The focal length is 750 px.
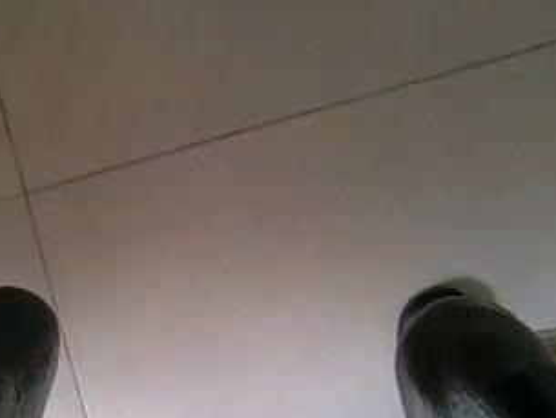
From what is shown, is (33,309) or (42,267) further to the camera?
(42,267)

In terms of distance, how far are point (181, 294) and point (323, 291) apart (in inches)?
4.56

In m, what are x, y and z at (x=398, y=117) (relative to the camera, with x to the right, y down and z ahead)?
(0.091, -0.069, 0.605)

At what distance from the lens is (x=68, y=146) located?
605mm

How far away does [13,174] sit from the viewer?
60.7 centimetres

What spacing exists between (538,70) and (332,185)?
17.5 centimetres

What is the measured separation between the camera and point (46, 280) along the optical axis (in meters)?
0.608

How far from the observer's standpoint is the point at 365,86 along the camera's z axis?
60.4 centimetres

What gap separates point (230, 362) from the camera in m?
0.611

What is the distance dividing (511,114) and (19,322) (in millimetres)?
563

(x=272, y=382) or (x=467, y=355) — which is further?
(x=272, y=382)

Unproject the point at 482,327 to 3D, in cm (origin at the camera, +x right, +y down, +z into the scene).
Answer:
(2.4, 1.4, 8.9)

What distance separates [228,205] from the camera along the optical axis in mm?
605

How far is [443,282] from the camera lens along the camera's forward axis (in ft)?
1.993

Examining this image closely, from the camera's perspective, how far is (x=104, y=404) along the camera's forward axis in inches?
24.19

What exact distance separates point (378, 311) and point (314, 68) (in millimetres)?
198

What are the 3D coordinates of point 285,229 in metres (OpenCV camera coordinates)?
(0.005, 0.017, 0.605)

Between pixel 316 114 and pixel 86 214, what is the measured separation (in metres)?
0.202

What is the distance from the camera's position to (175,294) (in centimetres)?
60.8

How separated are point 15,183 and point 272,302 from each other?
236mm

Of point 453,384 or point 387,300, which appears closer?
point 453,384
